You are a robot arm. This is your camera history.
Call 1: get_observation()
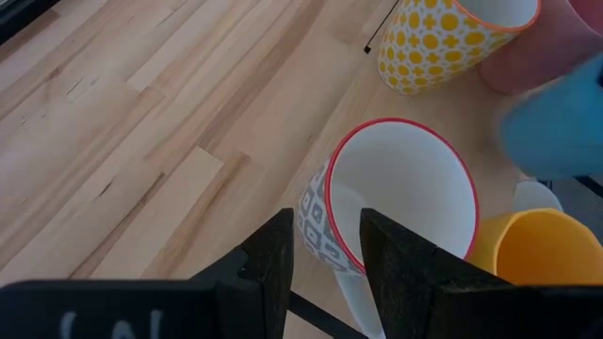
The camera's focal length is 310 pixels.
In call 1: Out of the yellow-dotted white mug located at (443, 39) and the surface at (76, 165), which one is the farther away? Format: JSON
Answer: {"value": "surface at (76, 165)"}
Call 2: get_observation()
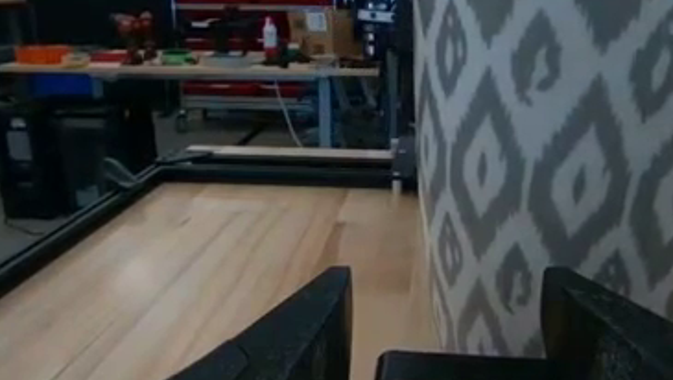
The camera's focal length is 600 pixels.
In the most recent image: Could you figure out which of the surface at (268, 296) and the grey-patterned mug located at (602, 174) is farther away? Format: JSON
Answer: {"value": "surface at (268, 296)"}
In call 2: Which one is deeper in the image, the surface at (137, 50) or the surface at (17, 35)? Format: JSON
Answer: {"value": "surface at (17, 35)"}
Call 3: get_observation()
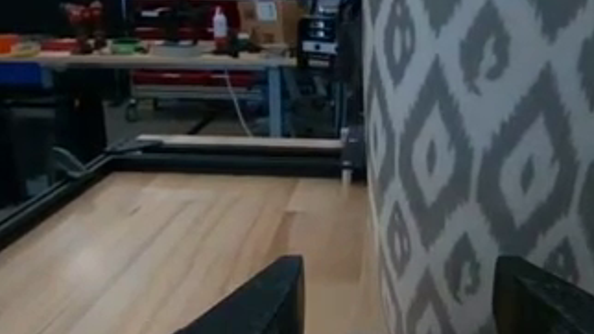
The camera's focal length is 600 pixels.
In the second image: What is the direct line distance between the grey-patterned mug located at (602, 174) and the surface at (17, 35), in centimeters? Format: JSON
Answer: {"value_cm": 519.2}
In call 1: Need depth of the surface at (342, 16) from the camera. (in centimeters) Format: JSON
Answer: {"value_cm": 49.7}
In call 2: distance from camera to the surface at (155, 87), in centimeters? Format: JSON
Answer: {"value_cm": 381.7}
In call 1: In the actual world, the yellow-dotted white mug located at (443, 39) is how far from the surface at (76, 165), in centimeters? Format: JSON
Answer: {"value_cm": 39.0}
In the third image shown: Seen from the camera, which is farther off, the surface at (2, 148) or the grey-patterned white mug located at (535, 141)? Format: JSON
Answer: {"value": "surface at (2, 148)"}
